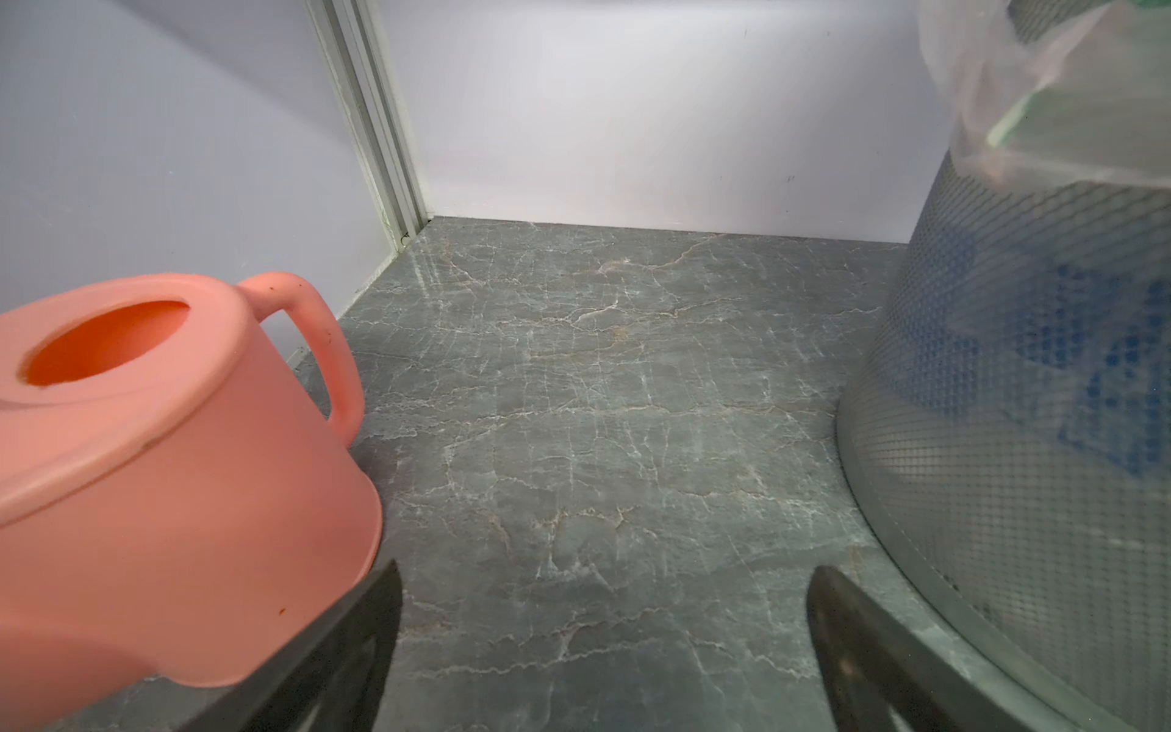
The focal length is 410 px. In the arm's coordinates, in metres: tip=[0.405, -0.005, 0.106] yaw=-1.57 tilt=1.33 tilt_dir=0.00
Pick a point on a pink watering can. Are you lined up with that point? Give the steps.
Pink watering can: pixel (193, 512)
Spot straight below the gripper: (595, 701)
Gap right in the image: about -0.113 m
Gap up in the image: about 0.024 m
Image right, in the arm's axes = (cos(yaw), sin(yaw)) = (cos(-1.57), sin(-1.57)) = (0.001, -1.000)
Image up, in the arm's axes = (-sin(yaw), cos(yaw)) = (1.000, 0.001)
Move = gap right * image right + gap up * image up = -0.113 * (0.001, -1.000) + 0.024 * (1.000, 0.001) = (0.024, 0.113) m
Goal = tip + move = (0.405, -0.005) + (0.024, 0.113) = (0.429, 0.108) m
Length of the move = sqrt(0.024^2 + 0.113^2) = 0.116 m
Lined up (within 0.02 m)? 0.116 >= 0.02, so no
